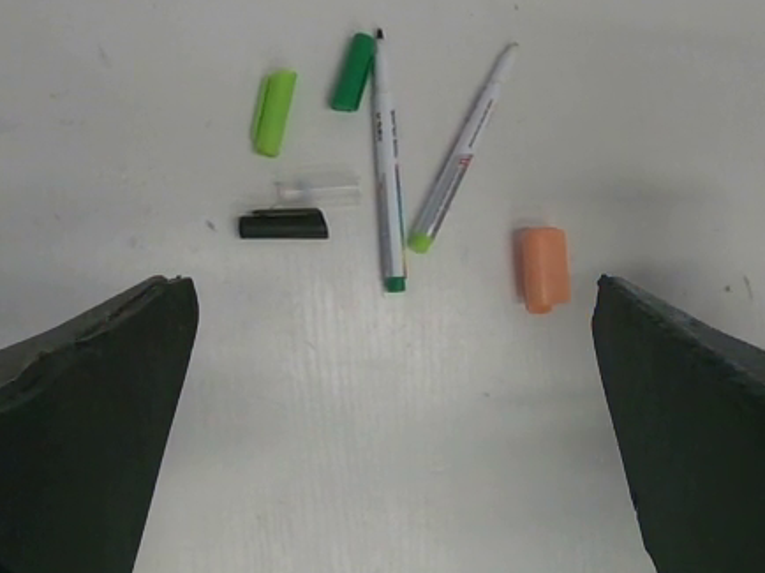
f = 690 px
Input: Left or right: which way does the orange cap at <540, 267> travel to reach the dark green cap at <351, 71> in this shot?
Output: left
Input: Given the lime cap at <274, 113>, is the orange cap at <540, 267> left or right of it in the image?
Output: right
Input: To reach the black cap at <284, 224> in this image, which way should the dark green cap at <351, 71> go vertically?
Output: down
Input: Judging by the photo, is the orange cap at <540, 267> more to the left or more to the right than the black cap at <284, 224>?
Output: right
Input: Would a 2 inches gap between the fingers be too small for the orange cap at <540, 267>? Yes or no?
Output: no
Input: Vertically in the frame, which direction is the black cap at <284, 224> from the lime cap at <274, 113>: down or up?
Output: down
